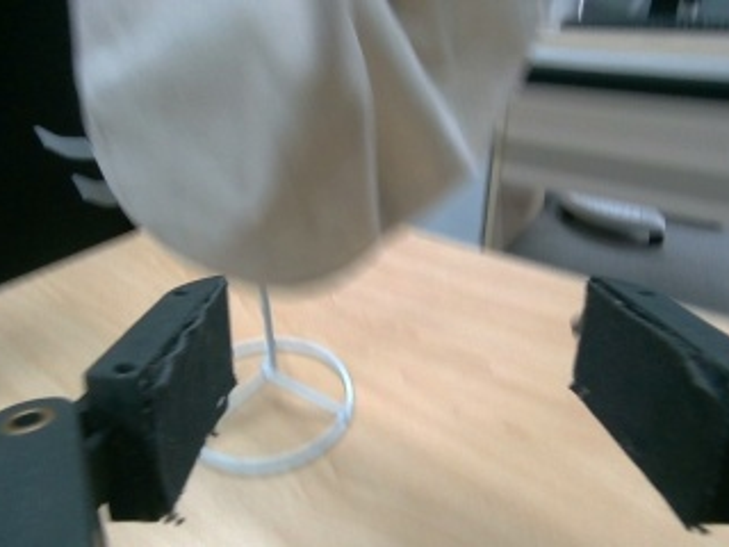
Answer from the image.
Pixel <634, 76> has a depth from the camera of 117.4 cm.
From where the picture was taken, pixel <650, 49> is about 115.3 cm away.
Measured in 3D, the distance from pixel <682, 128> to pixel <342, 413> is 119.9 cm.
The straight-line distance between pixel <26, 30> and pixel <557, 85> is 124.9 cm.
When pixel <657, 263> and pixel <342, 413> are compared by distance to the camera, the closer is pixel <342, 413>.
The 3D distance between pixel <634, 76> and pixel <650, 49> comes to 6.5 cm.
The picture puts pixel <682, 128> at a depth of 117.2 cm.
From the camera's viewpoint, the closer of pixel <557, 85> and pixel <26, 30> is pixel <26, 30>.
